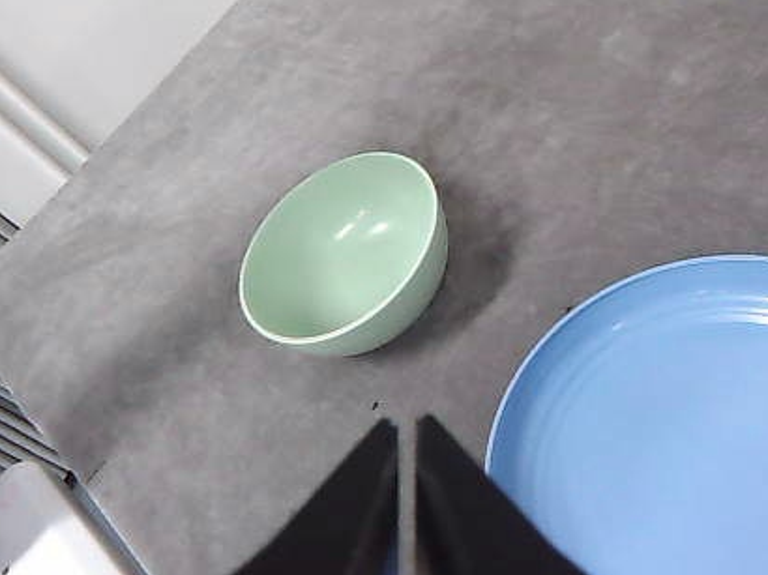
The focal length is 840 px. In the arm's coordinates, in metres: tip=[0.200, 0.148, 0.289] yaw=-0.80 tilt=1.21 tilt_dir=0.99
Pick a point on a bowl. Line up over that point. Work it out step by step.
Bowl: at (343, 253)
Going straight down, the gripper lands: below the image
Gap right in the image ≈ -0.178 m
Gap up in the image ≈ 0.322 m
Image right, in the arm's axes = (cos(yaw), sin(yaw)) = (cos(-0.80), sin(-0.80)) = (0.697, -0.717)
Image up, in the arm's axes = (-sin(yaw), cos(yaw)) = (0.717, 0.697)
Move = gap right · image right + gap up · image up = -0.178 · (0.697, -0.717) + 0.322 · (0.717, 0.697) = (0.107, 0.352) m
New position = tip + move = (0.200, 0.148) + (0.107, 0.352) = (0.307, 0.500) m
Length of the move = √(0.107² + 0.352²) = 0.368 m
Lined up before moving (within 0.02 m)? 0.368 ≥ 0.02, so no
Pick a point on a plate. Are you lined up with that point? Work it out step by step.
Plate: at (738, 465)
Going straight down, the gripper lands: below the image
Gap right in the image ≈ 0.020 m
Gap up in the image ≈ 0.118 m
Image right, in the arm's axes = (cos(yaw), sin(yaw)) = (cos(-0.80), sin(-0.80)) = (0.697, -0.717)
Image up, in the arm's axes = (-sin(yaw), cos(yaw)) = (0.717, 0.697)
Move = gap right · image right + gap up · image up = 0.020 · (0.697, -0.717) + 0.118 · (0.717, 0.697) = (0.099, 0.068) m
New position = tip + move = (0.200, 0.148) + (0.099, 0.068) = (0.299, 0.216) m
Length of the move = √(0.099² + 0.068²) = 0.120 m
Lined up (within 0.02 m)? 0.120 ≥ 0.02, so no
